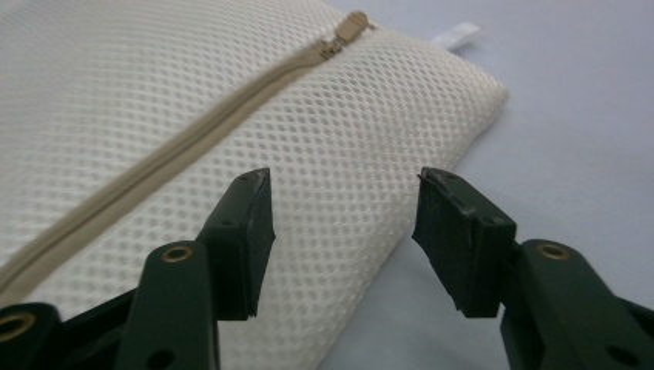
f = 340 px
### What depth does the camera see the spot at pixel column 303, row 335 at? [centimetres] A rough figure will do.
Approximately 10 cm.

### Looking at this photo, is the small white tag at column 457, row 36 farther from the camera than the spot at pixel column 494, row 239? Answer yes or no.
Yes.

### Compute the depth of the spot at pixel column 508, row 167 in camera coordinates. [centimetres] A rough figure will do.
Approximately 16 cm.

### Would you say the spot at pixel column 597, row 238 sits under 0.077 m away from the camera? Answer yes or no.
No.

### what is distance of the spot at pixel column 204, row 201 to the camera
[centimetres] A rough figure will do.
Approximately 12 cm.

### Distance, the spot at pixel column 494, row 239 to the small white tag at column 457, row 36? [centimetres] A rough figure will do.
Approximately 18 cm.

